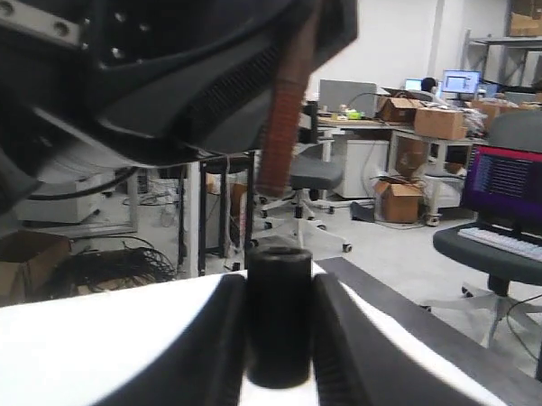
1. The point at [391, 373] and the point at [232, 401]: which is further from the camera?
the point at [232, 401]
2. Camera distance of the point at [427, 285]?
2.44 m
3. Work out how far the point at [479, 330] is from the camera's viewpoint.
2.02 m
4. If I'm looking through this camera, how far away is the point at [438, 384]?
0.07 m
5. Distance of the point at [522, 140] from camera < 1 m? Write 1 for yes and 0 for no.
0
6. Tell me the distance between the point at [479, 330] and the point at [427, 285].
0.44 m
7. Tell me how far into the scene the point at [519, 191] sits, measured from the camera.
1.88 m
